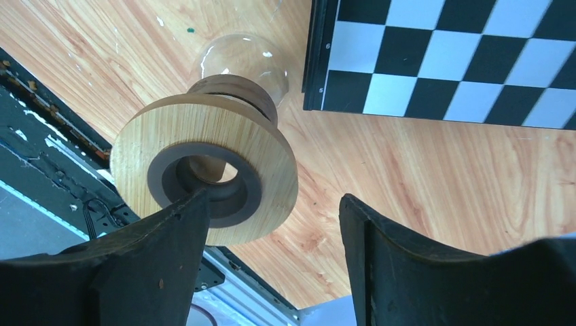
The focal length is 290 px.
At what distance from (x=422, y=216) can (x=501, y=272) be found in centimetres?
37.5

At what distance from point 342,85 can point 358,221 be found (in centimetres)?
15.5

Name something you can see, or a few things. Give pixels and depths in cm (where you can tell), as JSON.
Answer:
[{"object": "glass flask", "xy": [241, 61]}, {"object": "checkered board", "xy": [462, 61], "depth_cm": 22.1}]

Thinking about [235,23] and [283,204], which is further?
[235,23]

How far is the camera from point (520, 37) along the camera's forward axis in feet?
0.69

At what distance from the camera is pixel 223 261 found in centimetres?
45.8

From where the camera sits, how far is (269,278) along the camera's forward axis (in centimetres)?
47.0

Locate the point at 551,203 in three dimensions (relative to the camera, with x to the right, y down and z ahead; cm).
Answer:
(33.4, 5.3, 36.2)

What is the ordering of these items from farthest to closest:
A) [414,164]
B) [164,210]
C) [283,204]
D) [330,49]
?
[414,164] → [330,49] → [283,204] → [164,210]

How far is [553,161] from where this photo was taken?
324mm

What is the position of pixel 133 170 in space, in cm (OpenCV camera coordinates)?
(-7.9, 0.5, 15.1)

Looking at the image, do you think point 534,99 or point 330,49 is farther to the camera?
point 534,99

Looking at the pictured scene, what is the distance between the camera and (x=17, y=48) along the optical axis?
256 millimetres

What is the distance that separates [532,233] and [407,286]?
1.523 ft

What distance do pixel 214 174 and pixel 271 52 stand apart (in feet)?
0.43

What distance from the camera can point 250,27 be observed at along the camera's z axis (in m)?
0.24

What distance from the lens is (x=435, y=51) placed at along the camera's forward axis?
21.7 cm

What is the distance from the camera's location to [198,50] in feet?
0.84
